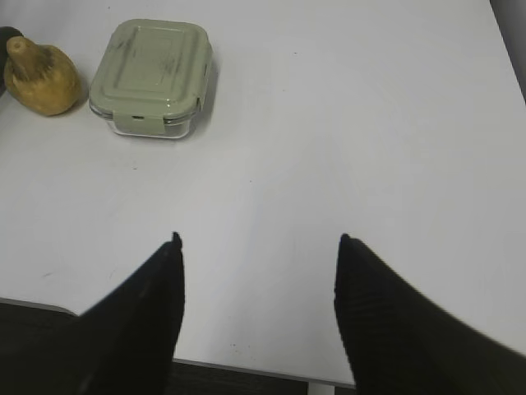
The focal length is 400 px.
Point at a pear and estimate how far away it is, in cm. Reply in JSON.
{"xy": [39, 75], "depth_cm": 38.4}
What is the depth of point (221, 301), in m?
0.333
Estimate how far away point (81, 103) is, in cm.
44.1
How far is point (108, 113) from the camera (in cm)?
37.3
